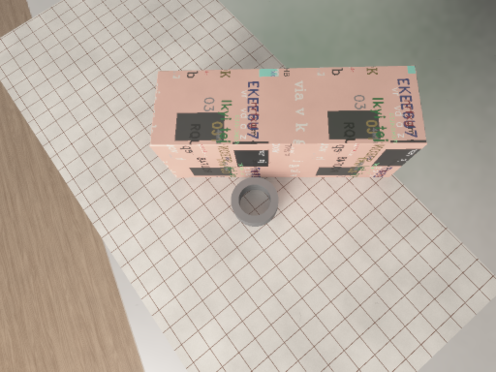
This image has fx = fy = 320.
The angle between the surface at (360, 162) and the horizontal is 90°.
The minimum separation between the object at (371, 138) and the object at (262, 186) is 0.2 inches.
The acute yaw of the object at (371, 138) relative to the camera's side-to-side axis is 1°.
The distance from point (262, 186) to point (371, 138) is 4.5 inches.
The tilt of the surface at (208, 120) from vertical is 90°.
